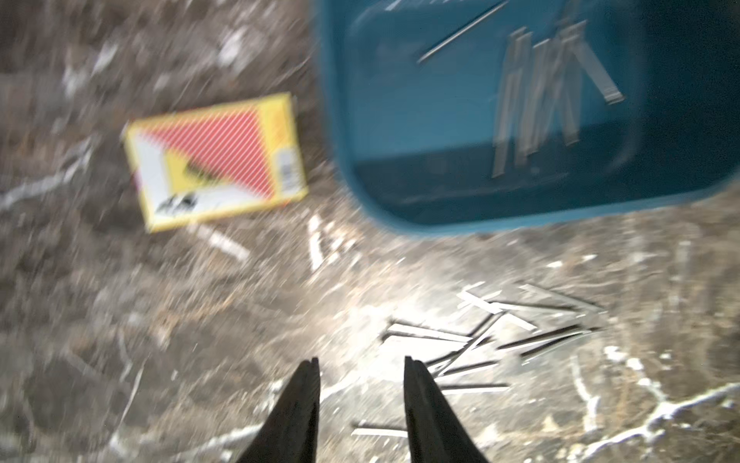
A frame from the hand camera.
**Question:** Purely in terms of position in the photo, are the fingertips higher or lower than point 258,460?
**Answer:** higher

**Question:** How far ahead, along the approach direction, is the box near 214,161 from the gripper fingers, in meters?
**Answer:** 0.112 m

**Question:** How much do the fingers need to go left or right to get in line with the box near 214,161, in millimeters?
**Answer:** left 100 mm

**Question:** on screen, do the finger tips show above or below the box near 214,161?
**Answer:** below

